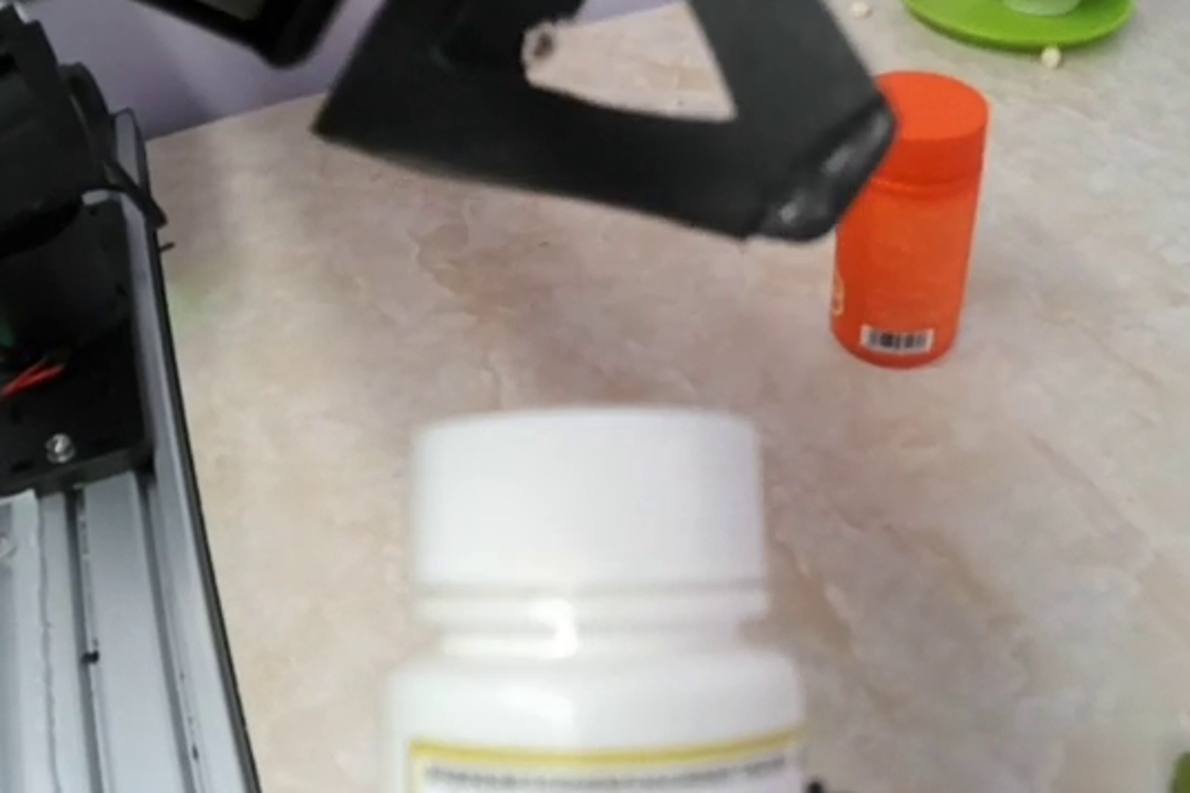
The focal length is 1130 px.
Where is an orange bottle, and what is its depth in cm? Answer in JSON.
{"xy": [907, 246], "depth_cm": 40.4}
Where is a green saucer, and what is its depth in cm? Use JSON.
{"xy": [1009, 7], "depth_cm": 67.8}
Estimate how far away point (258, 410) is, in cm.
45.2
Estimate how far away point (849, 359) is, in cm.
44.8
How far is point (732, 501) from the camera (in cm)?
8.1
